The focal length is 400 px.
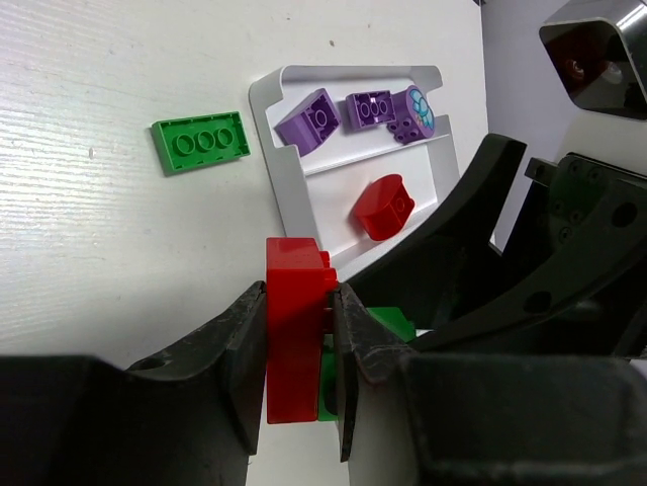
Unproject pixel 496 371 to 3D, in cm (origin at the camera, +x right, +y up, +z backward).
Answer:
(1.5, -1.0, -3.3)

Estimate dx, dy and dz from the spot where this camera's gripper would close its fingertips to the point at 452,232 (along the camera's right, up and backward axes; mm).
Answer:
(67, 23, -31)

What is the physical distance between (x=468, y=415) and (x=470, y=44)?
0.709 m

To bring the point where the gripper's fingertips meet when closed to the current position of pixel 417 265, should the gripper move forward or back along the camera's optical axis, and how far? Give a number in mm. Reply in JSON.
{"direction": "forward", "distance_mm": 35}

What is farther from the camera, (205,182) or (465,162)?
(465,162)

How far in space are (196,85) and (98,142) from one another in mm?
81

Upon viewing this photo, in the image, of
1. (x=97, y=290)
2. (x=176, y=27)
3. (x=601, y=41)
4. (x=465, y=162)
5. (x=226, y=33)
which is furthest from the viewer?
(x=465, y=162)

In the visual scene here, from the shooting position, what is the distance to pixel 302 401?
0.464 feet

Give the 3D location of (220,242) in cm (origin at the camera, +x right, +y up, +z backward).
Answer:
(-6.8, 0.3, -28.5)

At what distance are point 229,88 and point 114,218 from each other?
5.10 inches

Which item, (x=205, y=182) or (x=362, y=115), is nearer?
(x=205, y=182)

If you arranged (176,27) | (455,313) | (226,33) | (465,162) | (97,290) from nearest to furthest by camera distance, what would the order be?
(455,313) < (97,290) < (176,27) < (226,33) < (465,162)

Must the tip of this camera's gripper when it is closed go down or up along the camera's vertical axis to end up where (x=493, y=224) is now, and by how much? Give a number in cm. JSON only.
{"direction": "up", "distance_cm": 2.7}

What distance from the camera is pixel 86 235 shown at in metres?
0.223

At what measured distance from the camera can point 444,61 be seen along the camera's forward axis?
1.799 feet

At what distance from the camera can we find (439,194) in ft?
1.663

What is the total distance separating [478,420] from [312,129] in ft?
1.017

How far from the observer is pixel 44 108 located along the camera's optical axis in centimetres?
21.0

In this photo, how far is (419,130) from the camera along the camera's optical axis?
0.427 m

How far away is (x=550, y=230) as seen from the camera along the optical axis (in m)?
0.157

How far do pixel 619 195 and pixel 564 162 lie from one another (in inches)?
1.67

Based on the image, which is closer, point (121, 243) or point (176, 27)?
point (121, 243)

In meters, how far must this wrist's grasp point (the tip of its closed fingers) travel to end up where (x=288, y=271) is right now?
0.025

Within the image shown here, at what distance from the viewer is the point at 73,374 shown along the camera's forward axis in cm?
3.4

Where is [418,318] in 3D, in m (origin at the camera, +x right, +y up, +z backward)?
(0.051, -0.035, -0.197)

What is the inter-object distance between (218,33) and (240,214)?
0.132 m

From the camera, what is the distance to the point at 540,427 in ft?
0.099
